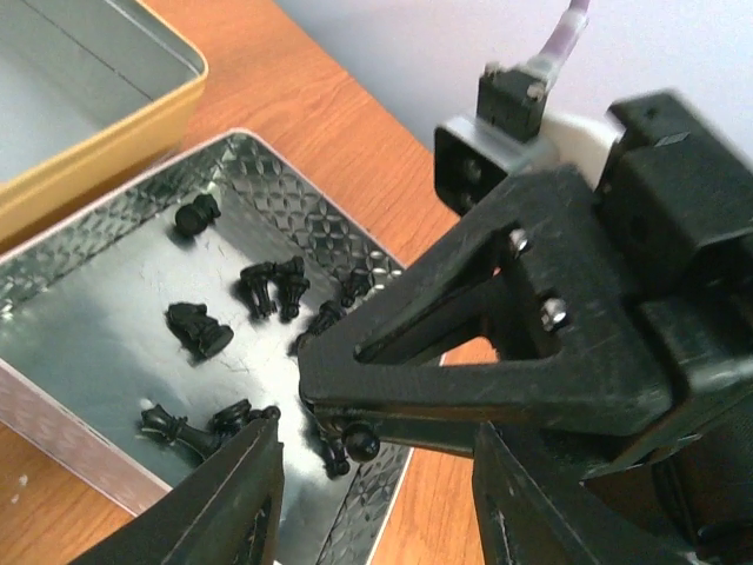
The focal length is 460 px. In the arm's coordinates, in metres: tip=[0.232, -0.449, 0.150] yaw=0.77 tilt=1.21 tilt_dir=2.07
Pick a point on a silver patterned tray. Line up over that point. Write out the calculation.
Silver patterned tray: pixel (90, 353)
Spot straight below the gripper: (184, 550)
Error right in the image ≈ -0.060 m
Error up in the image ≈ 0.068 m
Image right, in the arm's axes = (cos(yaw), sin(yaw)) = (cos(0.77), sin(0.77)) = (0.718, 0.696)
Image up, in the arm's axes = (-sin(yaw), cos(yaw)) = (-0.696, 0.718)
Move = error right · image right + error up · image up = -0.060 · (0.718, 0.696) + 0.068 · (-0.696, 0.718) = (-0.090, 0.007) m
Goal = tip + move = (0.232, -0.449) + (-0.090, 0.007) = (0.142, -0.442) m
Distance to move = √((-0.090)² + 0.007²) = 0.090 m
Already lined up (within 0.02 m)? 0.090 ≥ 0.02, so no
